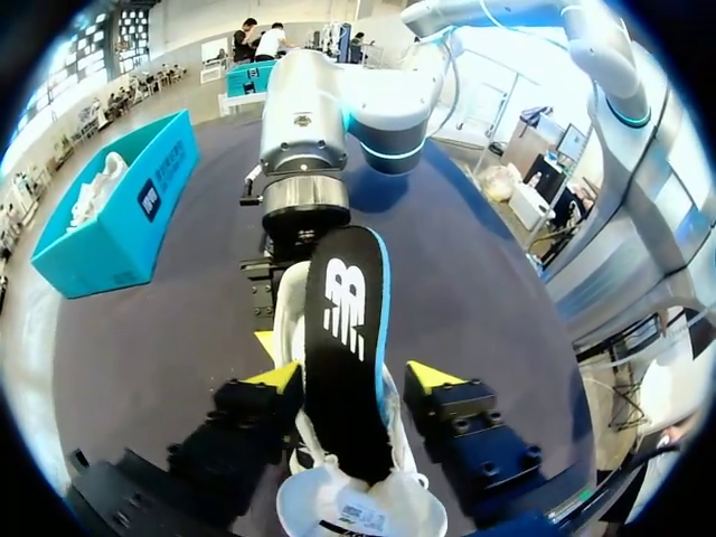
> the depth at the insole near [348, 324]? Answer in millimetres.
137 millimetres
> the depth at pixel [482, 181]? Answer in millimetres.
1876 millimetres
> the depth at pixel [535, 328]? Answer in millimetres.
288 millimetres
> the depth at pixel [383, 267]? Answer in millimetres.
132 millimetres
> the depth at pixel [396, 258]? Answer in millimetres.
325 millimetres
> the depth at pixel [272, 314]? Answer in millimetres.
204 millimetres
